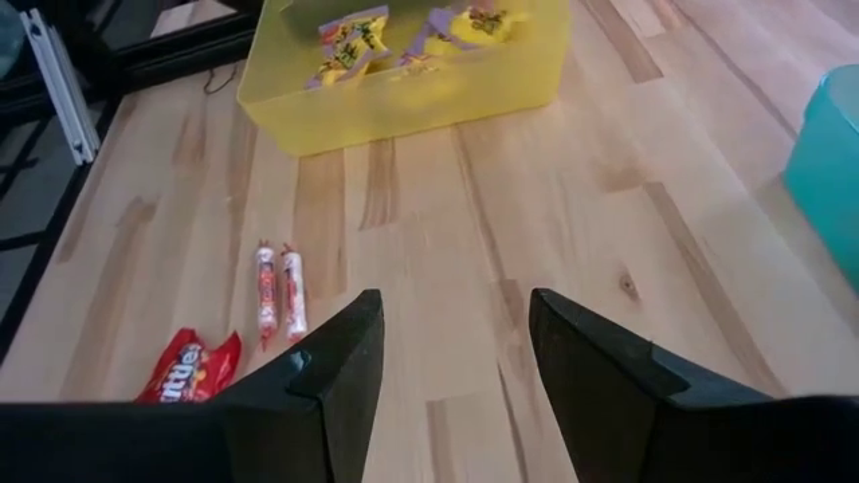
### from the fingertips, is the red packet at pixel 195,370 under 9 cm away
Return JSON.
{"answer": false}

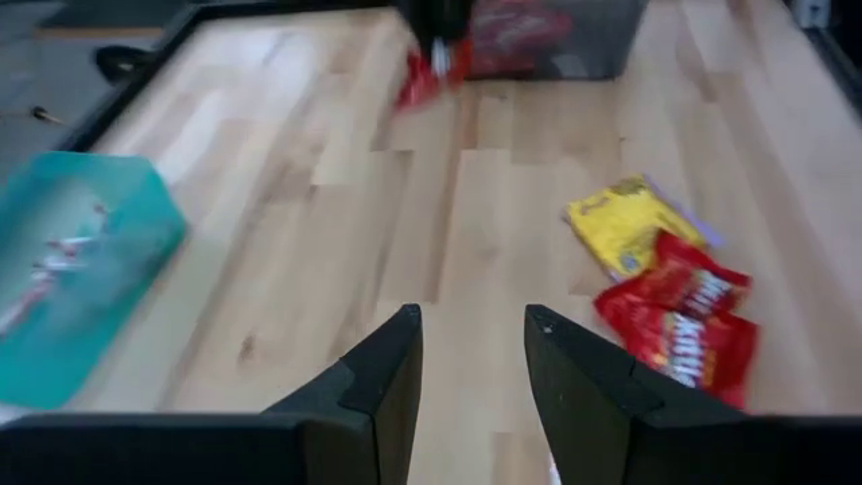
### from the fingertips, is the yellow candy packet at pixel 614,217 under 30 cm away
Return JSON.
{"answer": true}

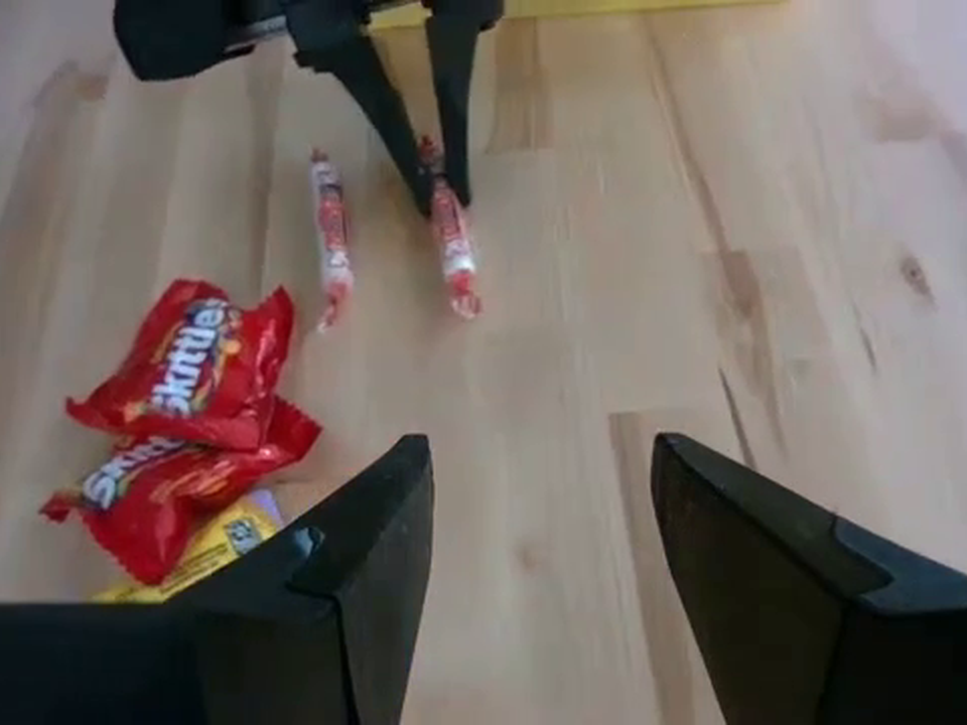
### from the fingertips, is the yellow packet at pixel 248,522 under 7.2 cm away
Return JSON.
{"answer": false}

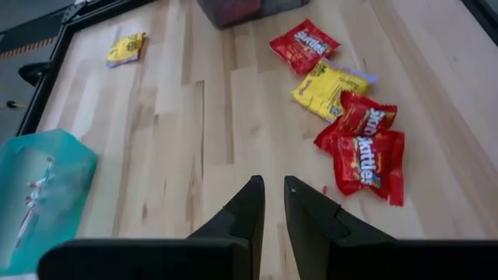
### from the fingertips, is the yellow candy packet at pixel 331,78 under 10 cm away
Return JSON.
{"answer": false}

